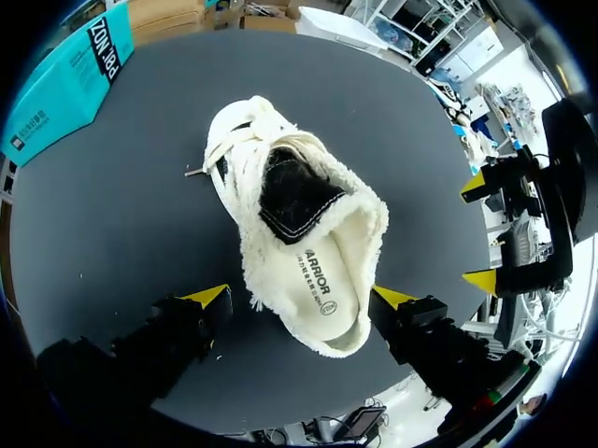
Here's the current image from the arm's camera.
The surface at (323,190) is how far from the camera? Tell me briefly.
The depth of the surface at (323,190) is 93 millimetres.
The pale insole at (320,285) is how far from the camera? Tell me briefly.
The depth of the pale insole at (320,285) is 165 millimetres.
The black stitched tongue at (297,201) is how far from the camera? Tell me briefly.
The depth of the black stitched tongue at (297,201) is 96 millimetres.
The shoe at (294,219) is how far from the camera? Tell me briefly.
The depth of the shoe at (294,219) is 92 millimetres.
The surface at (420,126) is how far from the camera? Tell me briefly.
The depth of the surface at (420,126) is 330 millimetres.
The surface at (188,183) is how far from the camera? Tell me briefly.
The depth of the surface at (188,183) is 178 millimetres.
